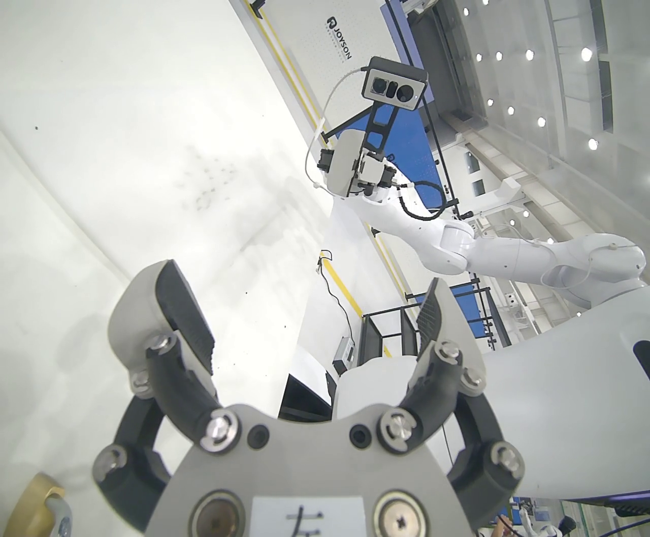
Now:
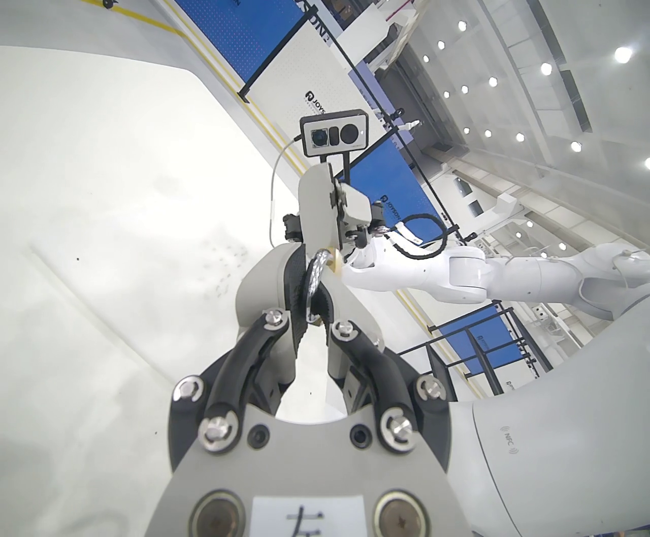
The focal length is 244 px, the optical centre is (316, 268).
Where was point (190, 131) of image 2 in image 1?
[187, 18]
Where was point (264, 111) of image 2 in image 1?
[277, 30]
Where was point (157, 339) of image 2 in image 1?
[123, 237]
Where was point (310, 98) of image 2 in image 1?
[331, 26]
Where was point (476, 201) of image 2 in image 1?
[481, 180]
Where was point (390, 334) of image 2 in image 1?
[368, 295]
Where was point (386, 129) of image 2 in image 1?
hidden
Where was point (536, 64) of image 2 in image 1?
[577, 47]
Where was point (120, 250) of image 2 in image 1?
[88, 131]
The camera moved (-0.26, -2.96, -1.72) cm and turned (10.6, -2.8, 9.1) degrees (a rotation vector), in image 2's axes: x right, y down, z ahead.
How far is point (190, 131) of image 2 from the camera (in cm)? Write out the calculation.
In image 1: (187, 18)
Lens distortion: too large to triangulate
Depth: about 41.9 cm
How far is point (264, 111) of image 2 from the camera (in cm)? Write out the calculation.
In image 1: (277, 30)
Lens distortion: too large to triangulate
Depth: about 269.0 cm
